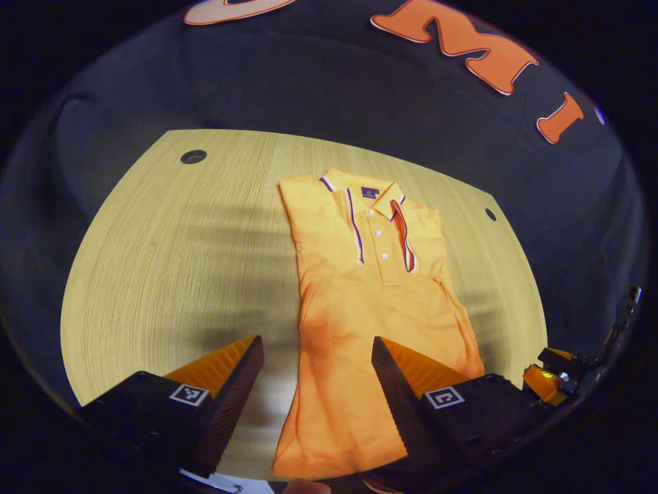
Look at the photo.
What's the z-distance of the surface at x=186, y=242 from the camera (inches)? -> 10.3
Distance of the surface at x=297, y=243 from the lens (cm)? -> 30.2
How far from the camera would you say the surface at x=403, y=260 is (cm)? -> 34.1
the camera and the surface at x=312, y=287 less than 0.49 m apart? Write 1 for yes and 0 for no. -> 1
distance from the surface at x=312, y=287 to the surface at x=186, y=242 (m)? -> 0.191
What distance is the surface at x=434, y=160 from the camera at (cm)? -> 54.5
